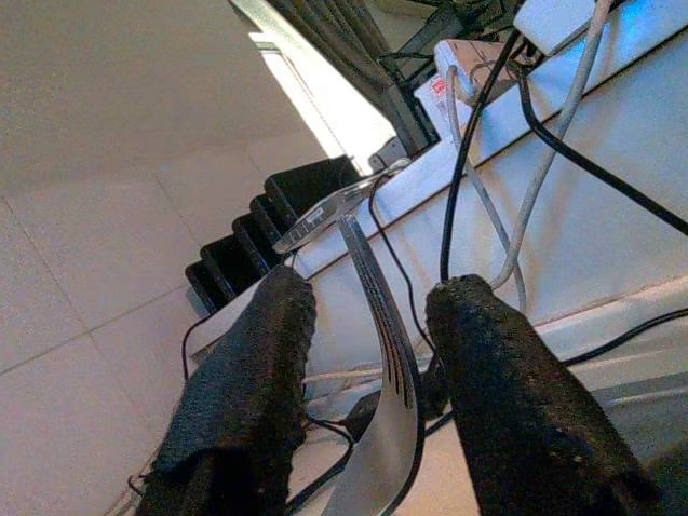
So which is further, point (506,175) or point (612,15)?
point (506,175)
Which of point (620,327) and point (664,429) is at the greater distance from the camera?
point (620,327)
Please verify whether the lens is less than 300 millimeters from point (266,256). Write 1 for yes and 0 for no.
0
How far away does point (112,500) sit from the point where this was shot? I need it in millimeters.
676
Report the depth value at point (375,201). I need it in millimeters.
447
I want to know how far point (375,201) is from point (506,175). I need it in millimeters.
135
